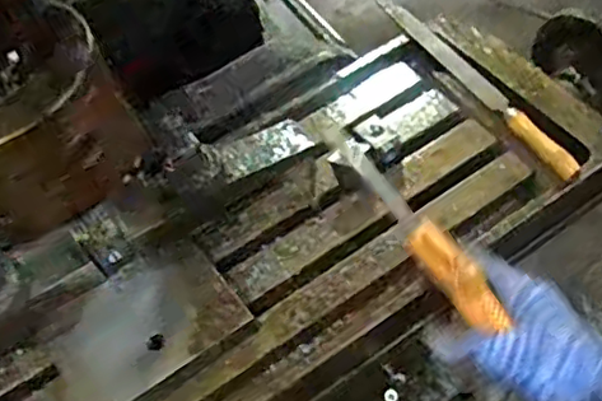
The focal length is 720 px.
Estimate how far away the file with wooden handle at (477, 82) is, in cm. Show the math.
Edges: (385, 2), (576, 178)
Physical size: about 23.2 cm
Apparent size = sqrt((576 - 385)^2 + (178 - 2)^2) = 260 px
Depth = focal length * physical size / apparent size = 720 * 23.2 / 260 = 64.2 cm
